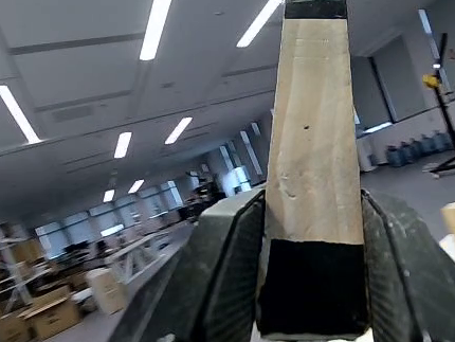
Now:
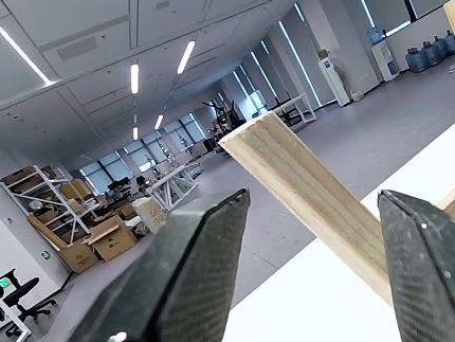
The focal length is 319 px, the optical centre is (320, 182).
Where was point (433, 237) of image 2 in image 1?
on the gripper
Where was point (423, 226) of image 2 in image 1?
on the gripper
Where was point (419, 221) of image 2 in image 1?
on the gripper
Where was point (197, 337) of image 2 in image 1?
on the gripper
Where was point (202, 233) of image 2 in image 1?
on the gripper
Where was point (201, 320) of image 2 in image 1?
on the gripper
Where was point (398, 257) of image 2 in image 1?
on the gripper
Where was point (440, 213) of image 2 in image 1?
on the gripper
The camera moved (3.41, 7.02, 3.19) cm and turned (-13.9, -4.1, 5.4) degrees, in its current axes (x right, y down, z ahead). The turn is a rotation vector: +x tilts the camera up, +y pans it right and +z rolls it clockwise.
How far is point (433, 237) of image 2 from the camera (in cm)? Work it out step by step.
Same point in image 1: it moves with the camera, so can't triangulate
Depth ≈ 6.8 cm
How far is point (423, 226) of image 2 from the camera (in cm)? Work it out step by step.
Same point in image 1: it moves with the camera, so can't triangulate
Depth ≈ 7.2 cm
